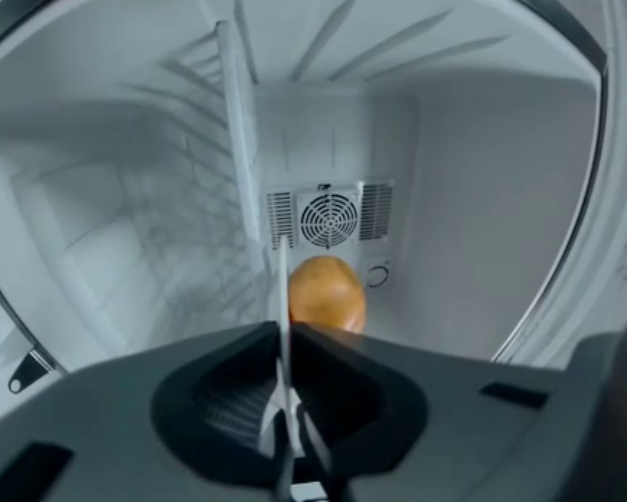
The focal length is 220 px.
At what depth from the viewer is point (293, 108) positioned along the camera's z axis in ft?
0.704

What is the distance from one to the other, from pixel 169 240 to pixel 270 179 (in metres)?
0.169

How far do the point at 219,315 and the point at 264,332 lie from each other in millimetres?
305

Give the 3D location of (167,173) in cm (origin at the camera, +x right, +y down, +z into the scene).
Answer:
(-17.9, -9.1, 22.1)

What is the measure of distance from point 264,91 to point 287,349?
24.1cm

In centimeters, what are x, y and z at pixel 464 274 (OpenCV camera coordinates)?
(18.0, 3.3, 23.8)

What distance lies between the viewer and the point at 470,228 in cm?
22.0

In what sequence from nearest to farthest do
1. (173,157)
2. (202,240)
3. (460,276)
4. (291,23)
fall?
(291,23) < (173,157) < (460,276) < (202,240)

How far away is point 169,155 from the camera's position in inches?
8.24

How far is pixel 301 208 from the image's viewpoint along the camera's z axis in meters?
0.282

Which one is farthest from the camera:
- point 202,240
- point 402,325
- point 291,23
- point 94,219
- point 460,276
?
point 402,325

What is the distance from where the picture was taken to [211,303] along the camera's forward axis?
0.349 m

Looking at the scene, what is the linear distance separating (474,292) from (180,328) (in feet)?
1.364

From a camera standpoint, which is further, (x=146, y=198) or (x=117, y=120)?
(x=146, y=198)

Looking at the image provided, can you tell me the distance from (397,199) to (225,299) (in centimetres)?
31.5

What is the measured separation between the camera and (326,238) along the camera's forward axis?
31.4cm

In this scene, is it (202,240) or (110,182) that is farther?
(202,240)

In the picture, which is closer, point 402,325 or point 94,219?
point 94,219

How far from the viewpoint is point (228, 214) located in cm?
26.9

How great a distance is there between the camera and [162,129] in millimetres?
190

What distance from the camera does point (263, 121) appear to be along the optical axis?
0.712 ft

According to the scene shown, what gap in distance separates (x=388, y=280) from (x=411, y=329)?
0.303 feet

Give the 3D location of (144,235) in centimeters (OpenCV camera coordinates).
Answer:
(-21.9, -1.3, 23.5)
